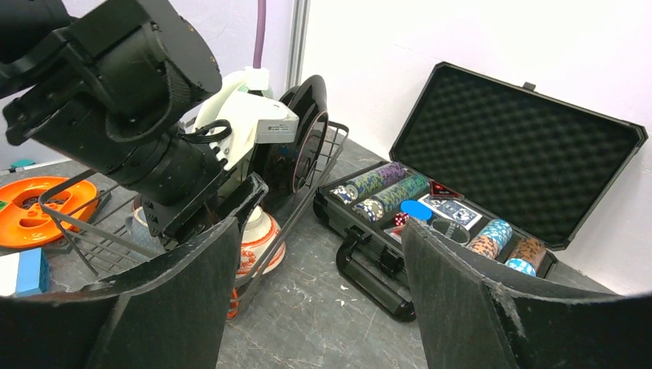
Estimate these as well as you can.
quick check: the white-and-blue block left or right of the tool tip left
how far ahead along the gripper direction is the white-and-blue block
Use cm. Number only. 8.2
